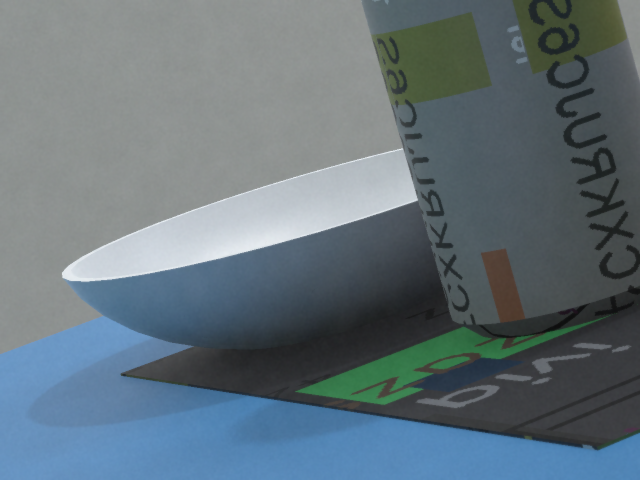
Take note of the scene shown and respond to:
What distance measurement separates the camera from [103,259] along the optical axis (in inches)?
30.40

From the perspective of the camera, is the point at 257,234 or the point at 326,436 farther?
the point at 257,234

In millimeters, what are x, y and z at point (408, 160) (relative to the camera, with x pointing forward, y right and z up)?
(636, 24, 22)

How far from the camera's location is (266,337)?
0.699m

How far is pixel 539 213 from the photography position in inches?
24.01

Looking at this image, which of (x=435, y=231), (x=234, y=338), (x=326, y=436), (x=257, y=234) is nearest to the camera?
(x=326, y=436)

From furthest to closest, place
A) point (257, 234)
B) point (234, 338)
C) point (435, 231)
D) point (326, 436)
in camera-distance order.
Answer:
point (257, 234) → point (234, 338) → point (435, 231) → point (326, 436)

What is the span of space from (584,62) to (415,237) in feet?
0.289

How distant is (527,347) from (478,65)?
2.94 inches

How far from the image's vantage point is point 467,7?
603mm

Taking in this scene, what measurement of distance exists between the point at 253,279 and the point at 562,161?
0.107 metres

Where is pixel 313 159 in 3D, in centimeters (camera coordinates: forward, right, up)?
(354.3, -1.0, 12.2)

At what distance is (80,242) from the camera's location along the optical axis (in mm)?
3559

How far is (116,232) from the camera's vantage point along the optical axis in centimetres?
355.7

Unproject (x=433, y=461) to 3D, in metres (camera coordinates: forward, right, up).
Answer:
(0.522, 0.025, -0.050)

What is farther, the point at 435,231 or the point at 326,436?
the point at 435,231

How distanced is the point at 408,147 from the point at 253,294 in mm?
73

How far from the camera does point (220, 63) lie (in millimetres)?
3523

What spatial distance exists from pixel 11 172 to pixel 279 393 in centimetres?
293.8

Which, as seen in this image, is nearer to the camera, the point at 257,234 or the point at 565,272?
the point at 565,272

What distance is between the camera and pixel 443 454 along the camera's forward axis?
0.526m

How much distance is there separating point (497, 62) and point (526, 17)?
14mm

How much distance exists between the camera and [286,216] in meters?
0.814
